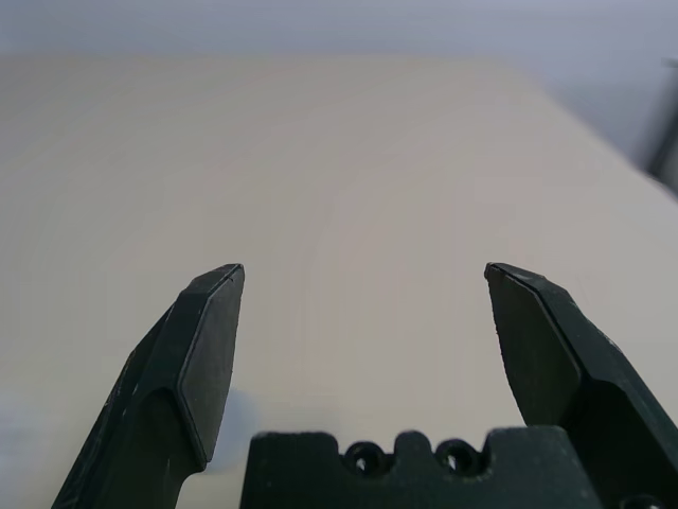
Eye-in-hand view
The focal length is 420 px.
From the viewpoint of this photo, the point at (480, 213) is 16 inches away.
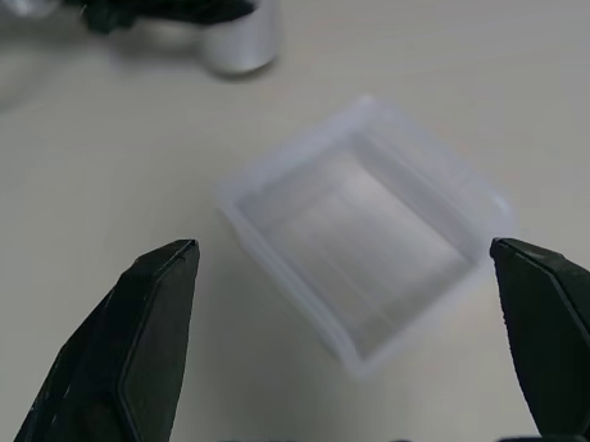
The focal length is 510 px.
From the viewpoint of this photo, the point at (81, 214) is 11 inches away.
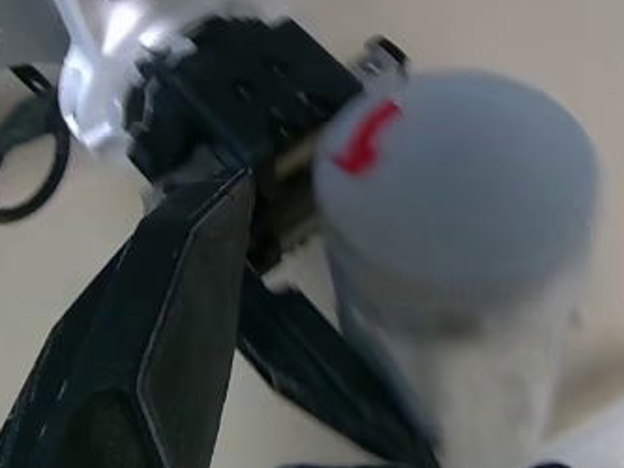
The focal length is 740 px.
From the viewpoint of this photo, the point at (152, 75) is 7 inches away.
